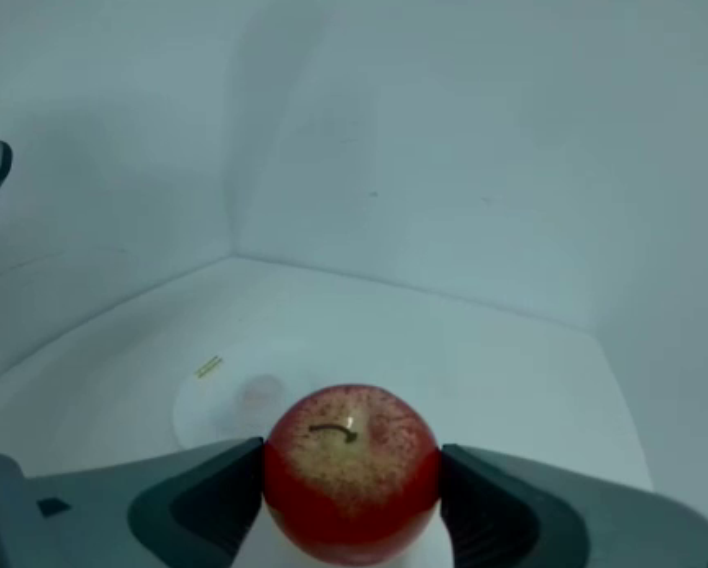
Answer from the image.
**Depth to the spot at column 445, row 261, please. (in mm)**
about 382 mm

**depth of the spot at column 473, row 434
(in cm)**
about 17.3 cm

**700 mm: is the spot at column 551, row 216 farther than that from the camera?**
no

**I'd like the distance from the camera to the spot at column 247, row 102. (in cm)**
about 46.0 cm

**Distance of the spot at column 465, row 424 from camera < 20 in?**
yes

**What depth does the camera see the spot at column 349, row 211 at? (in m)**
about 0.435 m

